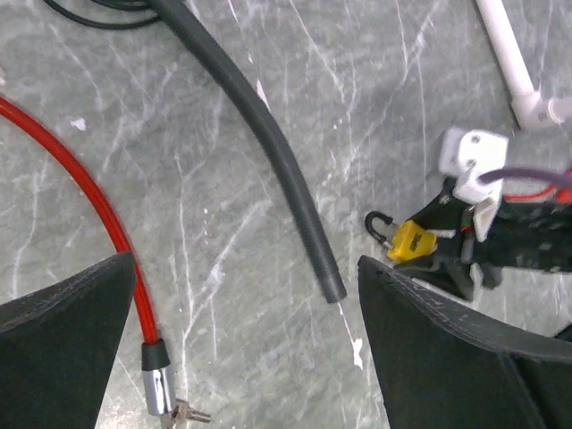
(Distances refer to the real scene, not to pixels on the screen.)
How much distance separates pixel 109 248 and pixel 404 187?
33.1cm

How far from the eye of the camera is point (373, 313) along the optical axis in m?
0.130

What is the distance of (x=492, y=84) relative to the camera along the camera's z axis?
1.765ft

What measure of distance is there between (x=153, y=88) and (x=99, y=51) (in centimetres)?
5.6

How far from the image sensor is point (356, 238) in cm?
43.5

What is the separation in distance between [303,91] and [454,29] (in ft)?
0.816

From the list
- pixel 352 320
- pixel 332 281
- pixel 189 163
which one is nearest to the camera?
pixel 189 163

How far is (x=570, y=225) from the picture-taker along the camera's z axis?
0.968 feet

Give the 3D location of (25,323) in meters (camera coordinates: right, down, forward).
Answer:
(-0.056, 0.023, 0.078)

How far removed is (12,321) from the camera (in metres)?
0.079

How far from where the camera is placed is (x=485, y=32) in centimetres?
54.0

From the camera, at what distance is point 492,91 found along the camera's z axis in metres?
0.537

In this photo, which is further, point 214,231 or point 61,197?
point 214,231

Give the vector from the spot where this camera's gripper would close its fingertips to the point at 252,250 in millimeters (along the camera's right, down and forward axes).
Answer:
(-18, 18, 237)

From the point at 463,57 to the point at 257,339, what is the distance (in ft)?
1.454

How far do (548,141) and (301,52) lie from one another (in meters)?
0.395

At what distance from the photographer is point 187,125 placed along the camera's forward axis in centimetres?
36.9

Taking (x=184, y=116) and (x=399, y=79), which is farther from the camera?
(x=399, y=79)

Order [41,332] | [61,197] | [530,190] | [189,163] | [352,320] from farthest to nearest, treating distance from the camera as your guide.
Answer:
[530,190]
[352,320]
[189,163]
[61,197]
[41,332]

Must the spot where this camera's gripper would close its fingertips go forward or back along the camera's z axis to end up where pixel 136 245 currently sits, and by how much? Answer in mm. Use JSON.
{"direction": "forward", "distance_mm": 194}

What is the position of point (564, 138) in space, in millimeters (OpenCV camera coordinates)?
(406, -110, 588)

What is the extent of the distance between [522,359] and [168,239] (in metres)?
0.328

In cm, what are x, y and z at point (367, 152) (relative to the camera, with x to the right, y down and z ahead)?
(9.2, -7.1, 44.9)

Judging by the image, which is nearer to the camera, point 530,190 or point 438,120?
point 438,120

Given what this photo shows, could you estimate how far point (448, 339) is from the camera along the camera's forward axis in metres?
0.080

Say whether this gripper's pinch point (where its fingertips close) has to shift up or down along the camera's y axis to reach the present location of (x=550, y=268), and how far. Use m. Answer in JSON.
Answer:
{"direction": "down", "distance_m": 0.024}

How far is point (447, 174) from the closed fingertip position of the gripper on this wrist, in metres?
0.198
